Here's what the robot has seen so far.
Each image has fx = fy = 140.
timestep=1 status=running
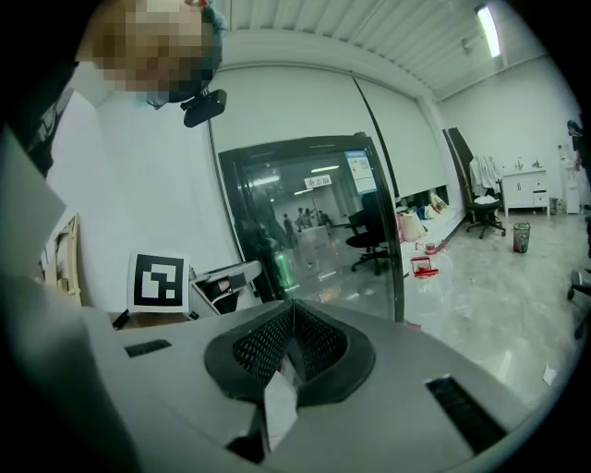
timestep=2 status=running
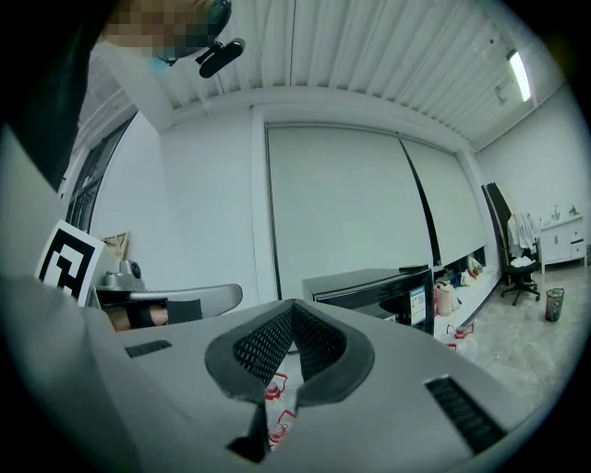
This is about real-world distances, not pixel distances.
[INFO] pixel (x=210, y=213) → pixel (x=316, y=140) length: 51 inches
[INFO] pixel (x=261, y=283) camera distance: 34 inches
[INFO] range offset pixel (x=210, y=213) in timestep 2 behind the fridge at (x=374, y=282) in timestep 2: 24 inches
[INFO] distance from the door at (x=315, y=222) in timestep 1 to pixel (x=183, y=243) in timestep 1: 33 inches
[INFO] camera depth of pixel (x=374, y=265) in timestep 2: 44 inches
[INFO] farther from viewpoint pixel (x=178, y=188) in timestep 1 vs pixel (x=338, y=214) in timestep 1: pixel (x=178, y=188) in timestep 1
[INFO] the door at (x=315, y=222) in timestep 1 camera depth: 12 inches
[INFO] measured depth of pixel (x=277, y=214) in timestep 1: 11 inches
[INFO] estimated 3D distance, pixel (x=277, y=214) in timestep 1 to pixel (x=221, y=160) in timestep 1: 6 inches
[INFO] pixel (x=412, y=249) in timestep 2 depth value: 47 inches
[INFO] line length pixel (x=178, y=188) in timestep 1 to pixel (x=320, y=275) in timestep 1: 38 inches
